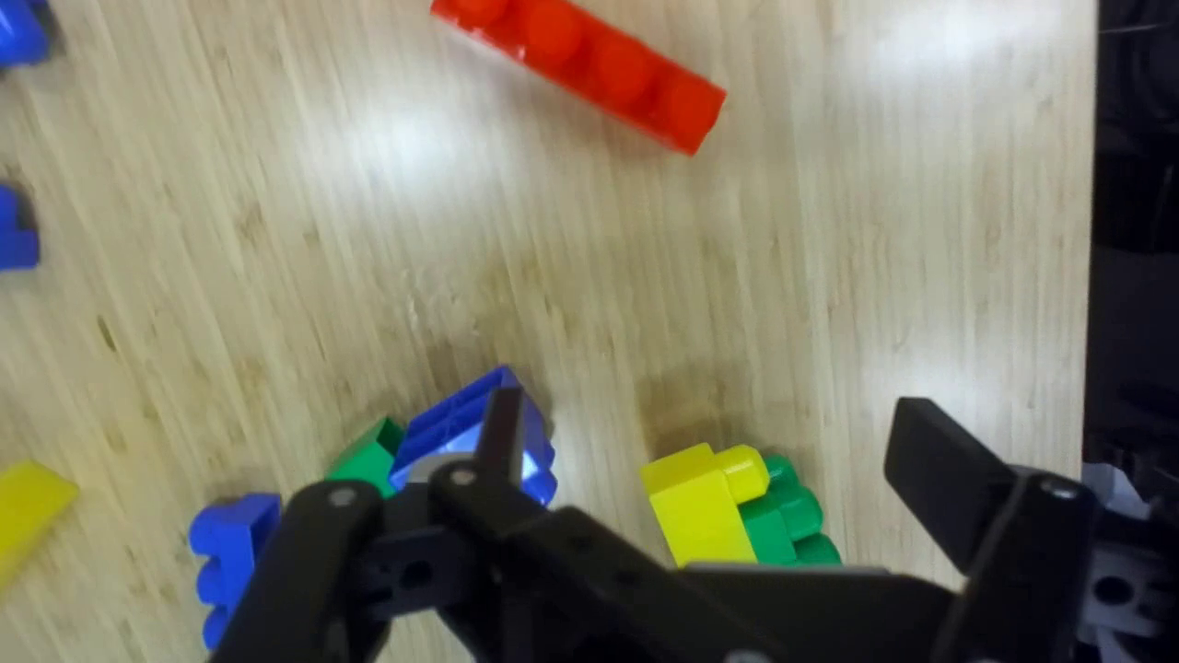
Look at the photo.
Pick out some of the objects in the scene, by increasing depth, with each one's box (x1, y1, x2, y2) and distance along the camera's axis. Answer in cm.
red toy block: [431, 0, 727, 155]; 27.5 cm
yellow toy block: [640, 444, 769, 566]; 30.7 cm
blue toy block: [390, 366, 557, 506]; 32.0 cm
green toy block: [327, 418, 404, 498]; 33.3 cm
blue toy block: [189, 494, 281, 650]; 33.7 cm

